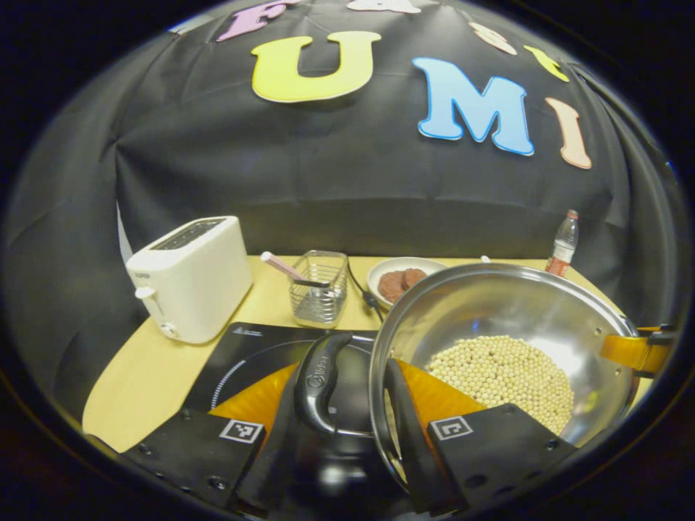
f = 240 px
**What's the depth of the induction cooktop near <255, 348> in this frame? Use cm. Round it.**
22 centimeters

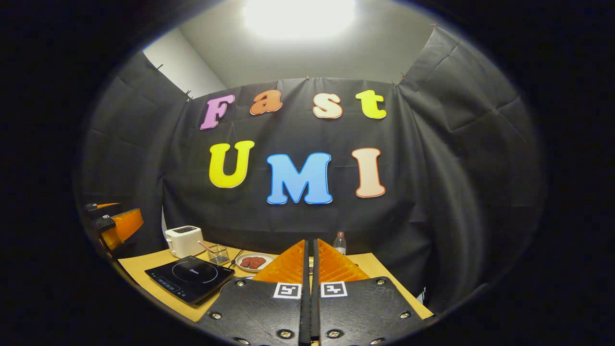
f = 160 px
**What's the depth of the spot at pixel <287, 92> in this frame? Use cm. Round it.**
96 centimeters

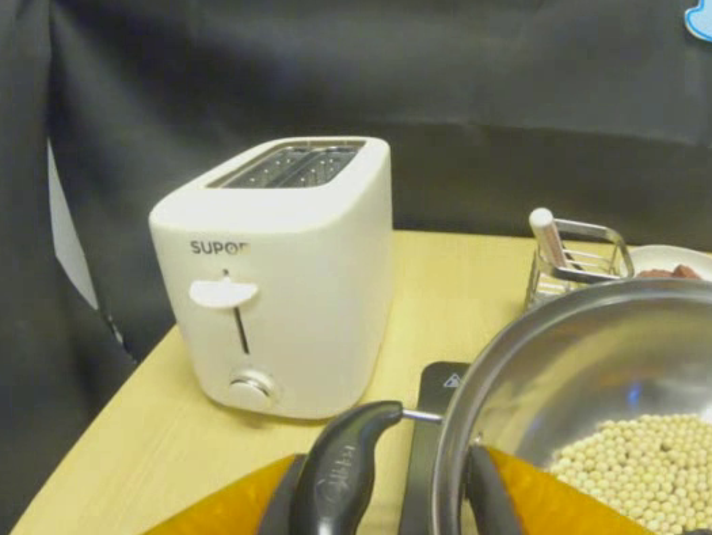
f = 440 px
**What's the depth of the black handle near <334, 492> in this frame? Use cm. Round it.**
11 centimeters

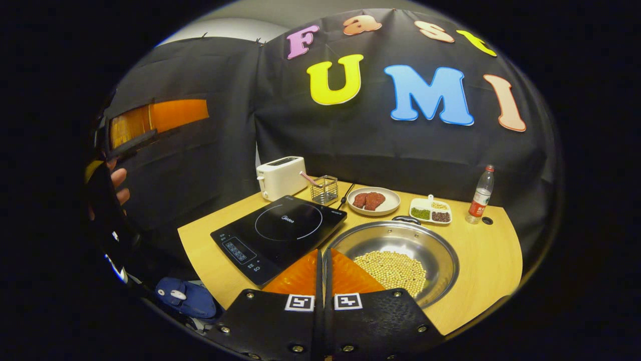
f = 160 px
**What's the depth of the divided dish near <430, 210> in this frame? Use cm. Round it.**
47 centimeters

